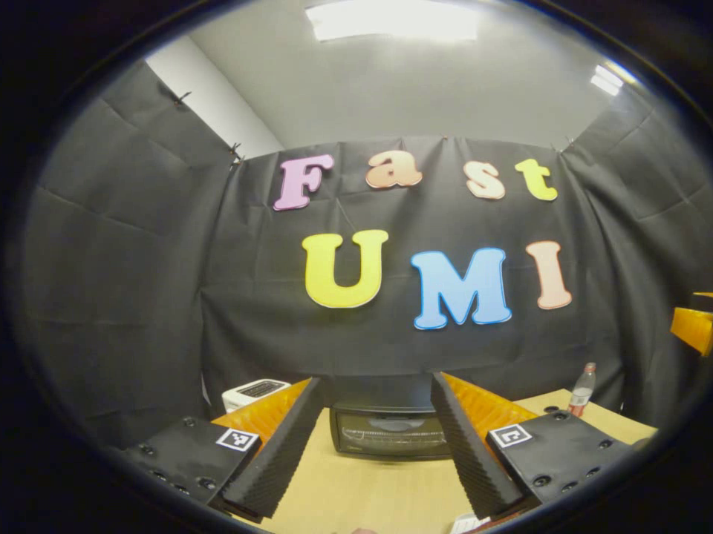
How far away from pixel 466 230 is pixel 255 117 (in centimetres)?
277.4

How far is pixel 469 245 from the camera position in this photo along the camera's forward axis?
86.1 centimetres

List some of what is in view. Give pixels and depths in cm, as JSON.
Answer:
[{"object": "black electric oven", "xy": [389, 430], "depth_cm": 41.7}]

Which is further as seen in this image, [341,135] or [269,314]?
[341,135]

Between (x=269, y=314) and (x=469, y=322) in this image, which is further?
(x=269, y=314)

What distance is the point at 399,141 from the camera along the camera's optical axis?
3.754ft

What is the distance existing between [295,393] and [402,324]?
75.1 cm

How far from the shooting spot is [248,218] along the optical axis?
3.625ft

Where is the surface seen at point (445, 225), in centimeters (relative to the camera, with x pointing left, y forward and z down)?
(-36.4, 91.0, -19.3)

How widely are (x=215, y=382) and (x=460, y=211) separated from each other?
1.411 m

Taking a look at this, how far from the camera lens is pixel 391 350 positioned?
807mm

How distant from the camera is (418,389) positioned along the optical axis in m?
0.738

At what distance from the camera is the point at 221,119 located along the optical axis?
5.160ft

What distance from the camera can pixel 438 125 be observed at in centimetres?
211.3

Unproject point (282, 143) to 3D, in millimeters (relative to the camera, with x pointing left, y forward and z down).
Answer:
(1033, 2722, -1906)

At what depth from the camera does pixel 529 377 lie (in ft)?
2.068

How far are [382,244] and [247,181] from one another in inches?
36.39

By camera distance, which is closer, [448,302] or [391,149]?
[448,302]
